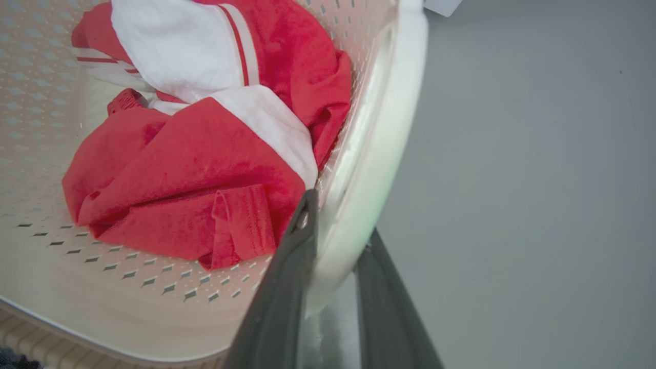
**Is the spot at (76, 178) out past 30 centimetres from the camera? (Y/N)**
N.

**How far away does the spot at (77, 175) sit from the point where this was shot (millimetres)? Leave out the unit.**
189

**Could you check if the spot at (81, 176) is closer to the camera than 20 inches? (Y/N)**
Y.

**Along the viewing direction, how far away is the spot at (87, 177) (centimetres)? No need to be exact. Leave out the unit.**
19

